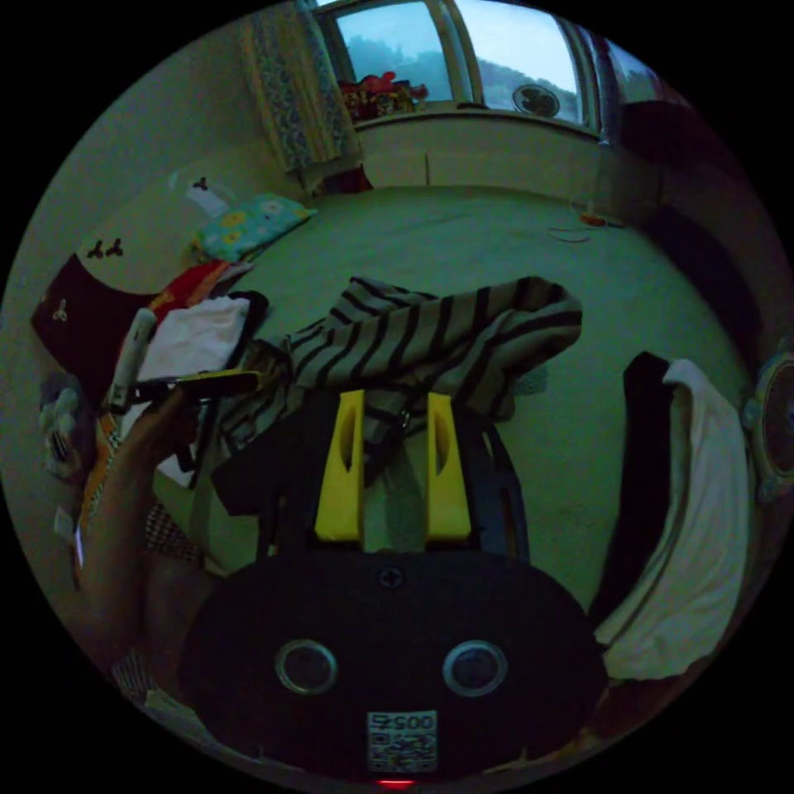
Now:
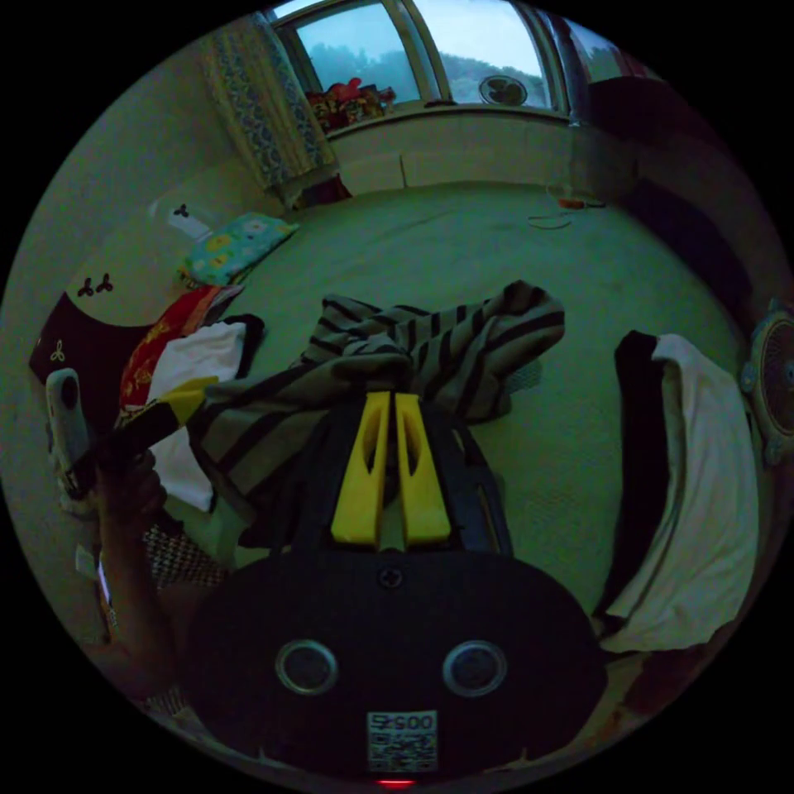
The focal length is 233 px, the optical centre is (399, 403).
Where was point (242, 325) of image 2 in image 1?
[246, 301]
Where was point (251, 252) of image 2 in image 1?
[265, 232]
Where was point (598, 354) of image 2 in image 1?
[606, 370]
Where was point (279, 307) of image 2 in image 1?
[287, 288]
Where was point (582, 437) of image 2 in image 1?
[583, 453]
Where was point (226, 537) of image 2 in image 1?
[200, 516]
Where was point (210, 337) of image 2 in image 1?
[212, 310]
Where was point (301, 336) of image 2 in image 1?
[306, 316]
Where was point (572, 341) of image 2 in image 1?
[580, 356]
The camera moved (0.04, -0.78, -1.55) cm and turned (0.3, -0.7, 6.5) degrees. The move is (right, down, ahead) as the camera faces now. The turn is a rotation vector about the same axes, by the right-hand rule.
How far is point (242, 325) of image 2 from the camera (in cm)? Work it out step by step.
Same point in image 1: (246, 301)
Lens distortion: too large to triangulate
Estimated depth ≈ 46.1 cm
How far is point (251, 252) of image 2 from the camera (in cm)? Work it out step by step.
Same point in image 1: (265, 232)
Lens distortion: too large to triangulate
Estimated depth ≈ 88.0 cm
